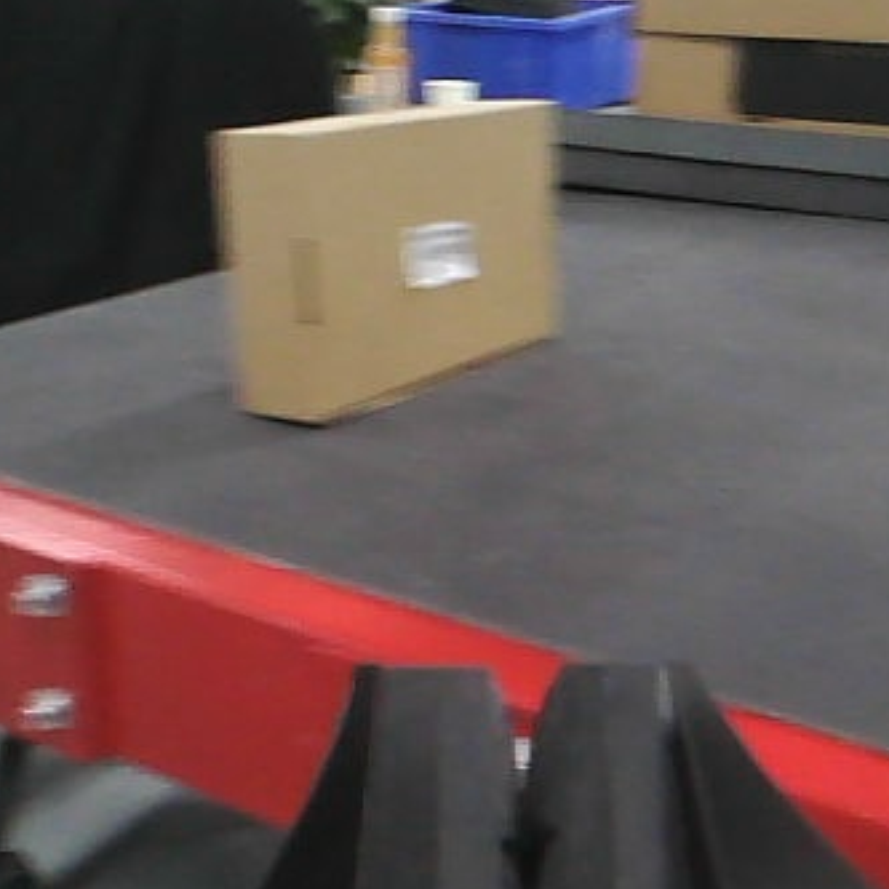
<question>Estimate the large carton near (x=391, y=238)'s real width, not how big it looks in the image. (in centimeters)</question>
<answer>About 16 cm.</answer>
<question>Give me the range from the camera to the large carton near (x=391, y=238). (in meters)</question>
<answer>About 0.70 m.</answer>
